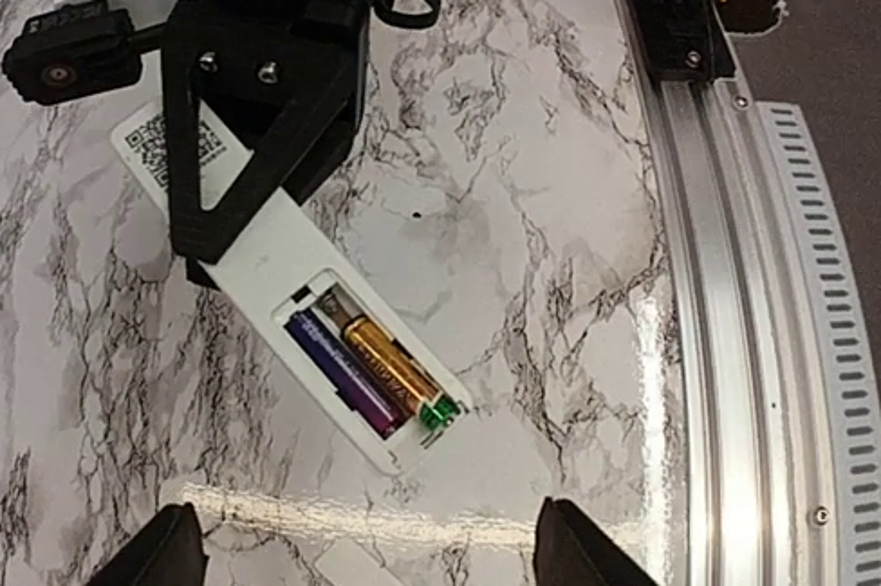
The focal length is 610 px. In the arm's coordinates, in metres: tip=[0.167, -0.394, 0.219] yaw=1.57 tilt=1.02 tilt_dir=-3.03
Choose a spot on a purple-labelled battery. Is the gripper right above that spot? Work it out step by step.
Purple-labelled battery: at (320, 343)
Going straight down, the gripper lands at: (448, 564)
Gap right in the picture ≈ -0.024 m
Gap up in the picture ≈ 0.060 m
Picture right, in the arm's axes = (cos(yaw), sin(yaw)) = (cos(1.57), sin(1.57)) = (0.001, 1.000)
Picture up, in the arm's axes = (-sin(yaw), cos(yaw)) = (-1.000, 0.001)
Move = gap right × picture right + gap up × picture up = -0.024 × (0.001, 1.000) + 0.060 × (-1.000, 0.001) = (-0.060, -0.024) m
Target = tip + move = (0.167, -0.394) + (-0.060, -0.024) = (0.107, -0.418) m
Distance to move = √((-0.060)² + (-0.024)²) = 0.065 m
Lined up (within 0.02 m)? 0.065 ≥ 0.02, so no
